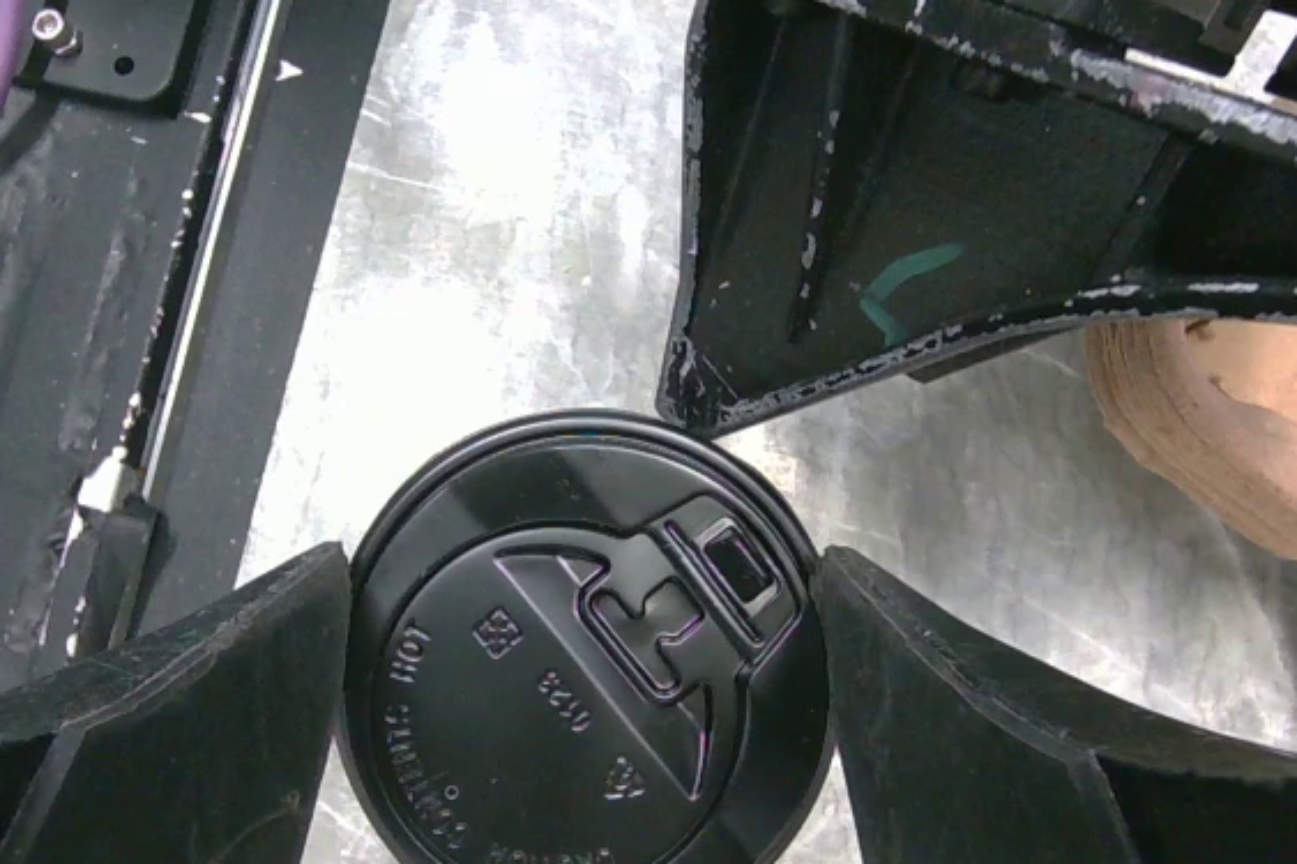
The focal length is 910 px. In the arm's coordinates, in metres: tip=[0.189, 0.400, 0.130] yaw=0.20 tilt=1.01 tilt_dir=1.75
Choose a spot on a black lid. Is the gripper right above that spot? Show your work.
Black lid: pixel (586, 729)
Where the gripper would land: (583, 570)
Gap right in the image: about 0.000 m
Gap up in the image: about -0.025 m
Image right, in the arm's axes = (cos(yaw), sin(yaw)) = (cos(0.20), sin(0.20)) = (0.980, 0.199)
Image up, in the arm's axes = (-sin(yaw), cos(yaw)) = (-0.199, 0.980)
Move = gap right * image right + gap up * image up = 0.000 * (0.980, 0.199) + (-0.025) * (-0.199, 0.980) = (0.005, -0.025) m
Goal = tip + move = (0.189, 0.400) + (0.005, -0.025) = (0.194, 0.375) m
Length of the move = sqrt(0.005^2 + (-0.025)^2) = 0.025 m
Lined up (within 0.02 m)? 0.025 >= 0.02, so no
